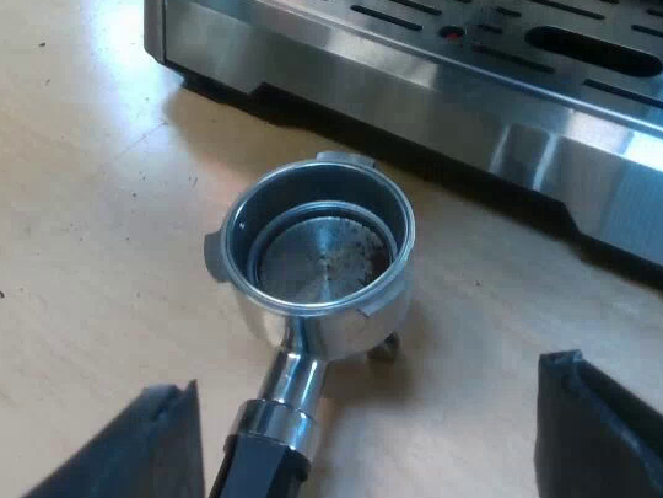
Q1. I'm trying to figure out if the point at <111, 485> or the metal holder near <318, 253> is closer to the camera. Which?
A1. point at <111, 485>

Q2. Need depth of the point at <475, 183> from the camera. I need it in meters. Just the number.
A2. 0.337

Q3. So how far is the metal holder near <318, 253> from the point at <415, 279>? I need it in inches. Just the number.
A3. 2.5

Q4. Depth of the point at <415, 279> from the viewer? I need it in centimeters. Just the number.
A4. 30.0

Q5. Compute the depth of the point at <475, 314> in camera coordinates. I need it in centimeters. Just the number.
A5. 28.6

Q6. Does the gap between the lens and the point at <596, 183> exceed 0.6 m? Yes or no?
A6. No.

